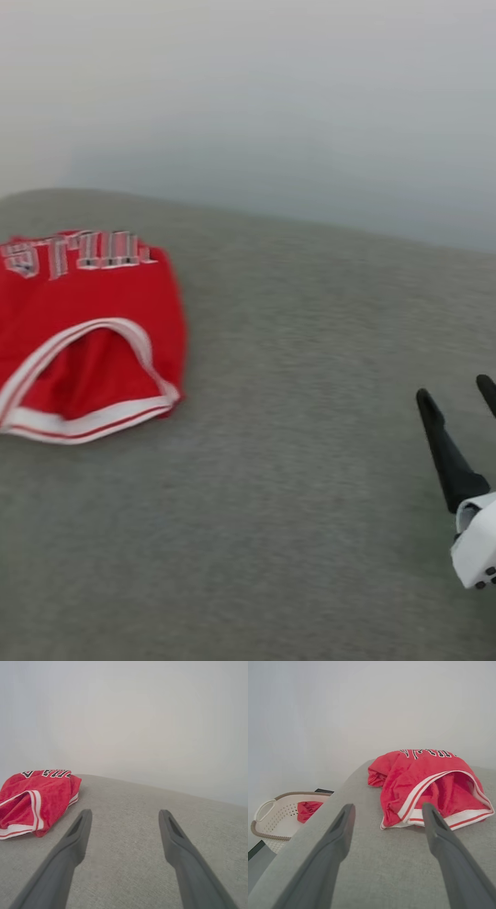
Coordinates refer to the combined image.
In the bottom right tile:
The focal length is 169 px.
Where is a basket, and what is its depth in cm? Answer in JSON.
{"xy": [278, 815], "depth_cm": 71.6}
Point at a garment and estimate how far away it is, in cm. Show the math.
Pixel: (430, 788)
Edge pixels: (381, 789), (483, 789)
Size in the image = 483 - 381 = 102 px
Physical size ≈ 16.6 cm
Distance = focal length * physical size / size in the image = 169 * 16.6 / 102 = 27.5 cm
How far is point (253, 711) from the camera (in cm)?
58.6
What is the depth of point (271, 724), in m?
0.657
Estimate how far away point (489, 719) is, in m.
0.555
